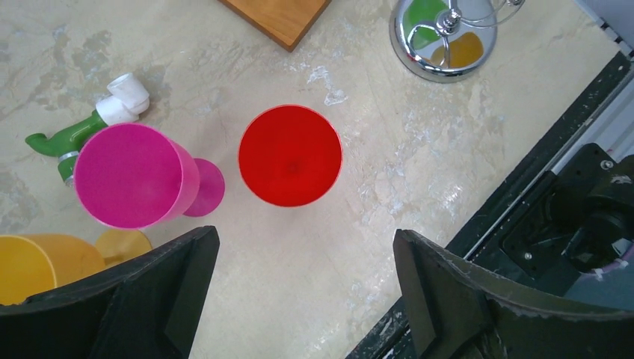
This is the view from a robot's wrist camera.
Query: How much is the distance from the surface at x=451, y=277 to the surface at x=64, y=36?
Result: Approximately 0.54 metres.
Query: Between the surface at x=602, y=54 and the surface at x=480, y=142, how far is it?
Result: Approximately 0.23 metres.
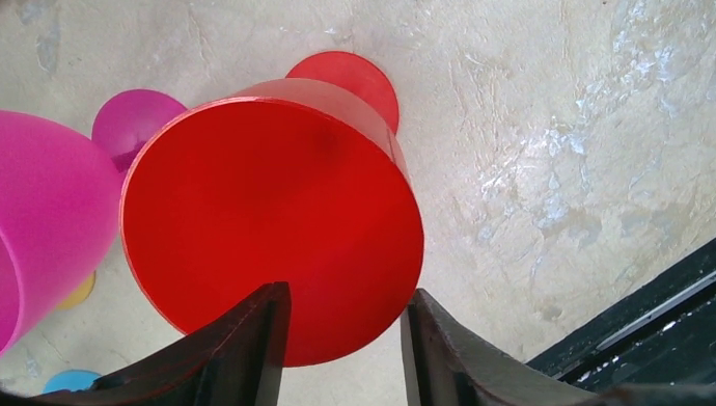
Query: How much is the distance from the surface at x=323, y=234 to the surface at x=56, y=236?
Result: Approximately 0.09 metres.
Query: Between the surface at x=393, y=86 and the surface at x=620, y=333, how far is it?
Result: Approximately 0.24 metres.
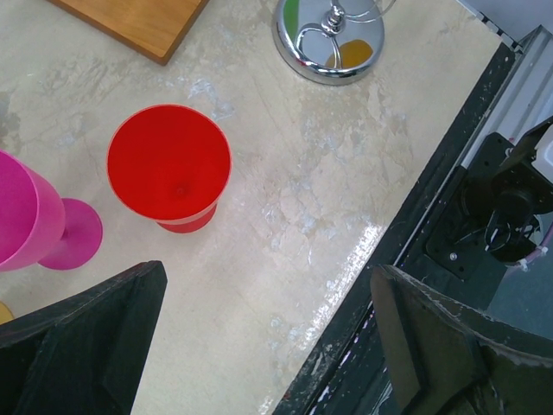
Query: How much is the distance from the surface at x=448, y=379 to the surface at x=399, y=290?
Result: Approximately 0.04 metres.
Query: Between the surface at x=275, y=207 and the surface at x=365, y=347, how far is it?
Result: Approximately 0.19 metres.
